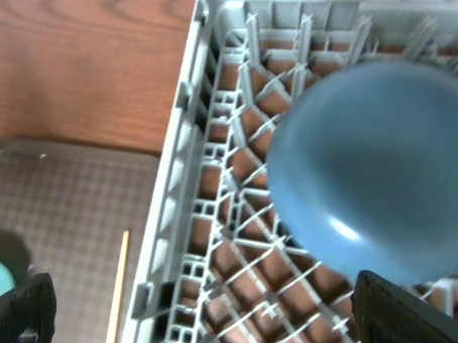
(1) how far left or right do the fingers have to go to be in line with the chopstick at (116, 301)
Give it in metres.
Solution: It's 0.103 meters to the left.
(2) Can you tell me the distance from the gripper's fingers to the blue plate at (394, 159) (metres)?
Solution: The blue plate at (394, 159) is 0.211 meters away.
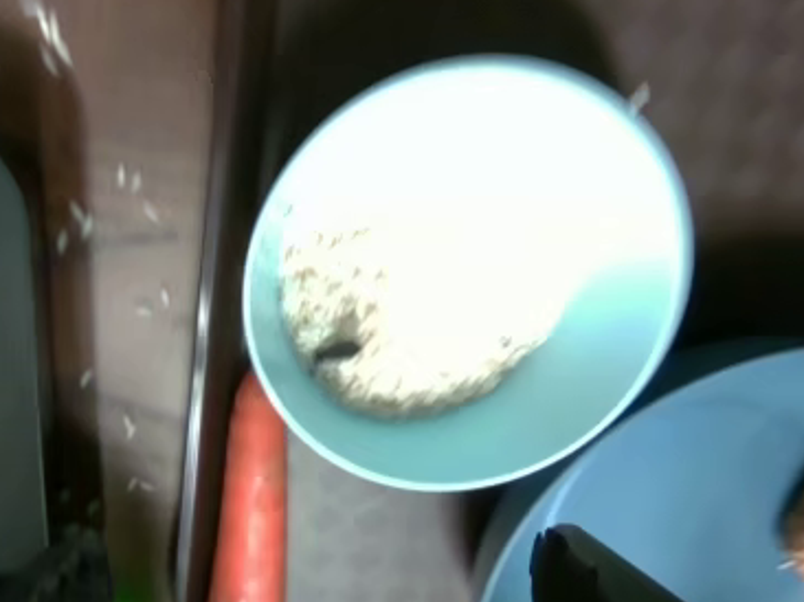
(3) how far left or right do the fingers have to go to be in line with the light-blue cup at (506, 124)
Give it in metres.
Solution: It's 0.050 meters to the right.
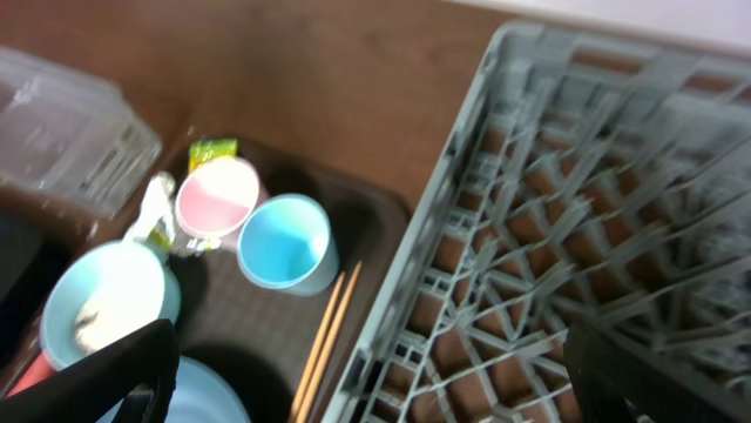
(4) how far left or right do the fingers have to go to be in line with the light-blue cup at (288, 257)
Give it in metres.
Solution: It's 0.082 meters to the left.
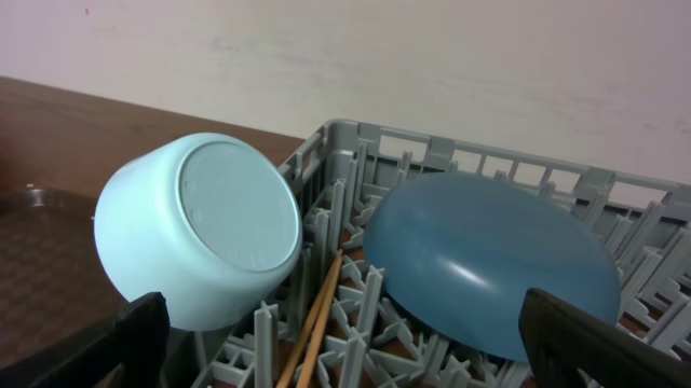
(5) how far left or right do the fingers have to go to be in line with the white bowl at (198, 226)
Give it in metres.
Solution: It's 0.070 meters to the left.
